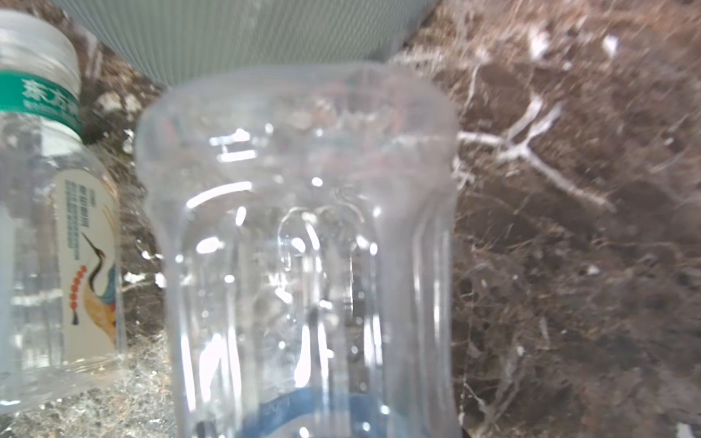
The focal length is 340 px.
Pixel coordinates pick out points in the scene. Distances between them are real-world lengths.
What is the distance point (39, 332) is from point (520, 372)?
19.5 centimetres

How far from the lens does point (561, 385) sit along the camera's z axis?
148mm

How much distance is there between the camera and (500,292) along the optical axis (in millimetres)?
156

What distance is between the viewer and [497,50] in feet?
0.574

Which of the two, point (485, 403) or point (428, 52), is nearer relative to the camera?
point (485, 403)

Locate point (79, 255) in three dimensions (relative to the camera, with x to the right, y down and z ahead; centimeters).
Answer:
(-11.6, 1.5, 13.5)

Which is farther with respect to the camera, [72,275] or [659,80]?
[659,80]

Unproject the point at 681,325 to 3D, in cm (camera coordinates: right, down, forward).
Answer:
(13.6, 4.2, 14.9)

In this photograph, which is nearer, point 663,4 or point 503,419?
point 503,419

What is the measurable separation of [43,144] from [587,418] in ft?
0.845

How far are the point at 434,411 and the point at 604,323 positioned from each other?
8.1 centimetres

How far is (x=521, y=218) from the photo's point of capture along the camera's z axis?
0.528 ft

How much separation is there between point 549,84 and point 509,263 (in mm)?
81

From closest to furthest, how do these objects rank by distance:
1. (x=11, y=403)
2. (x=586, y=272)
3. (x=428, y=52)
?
1. (x=11, y=403)
2. (x=586, y=272)
3. (x=428, y=52)

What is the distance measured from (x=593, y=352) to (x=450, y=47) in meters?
0.145

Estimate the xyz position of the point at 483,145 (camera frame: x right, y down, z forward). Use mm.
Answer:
(61, -31, 168)

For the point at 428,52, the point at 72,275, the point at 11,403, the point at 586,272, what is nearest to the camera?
the point at 11,403

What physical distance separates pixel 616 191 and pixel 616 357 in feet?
0.220

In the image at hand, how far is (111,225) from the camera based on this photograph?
0.516 feet

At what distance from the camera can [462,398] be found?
0.150 metres

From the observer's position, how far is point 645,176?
16.1 centimetres

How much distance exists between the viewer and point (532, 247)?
0.158 metres

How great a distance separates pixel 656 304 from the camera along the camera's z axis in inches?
5.96
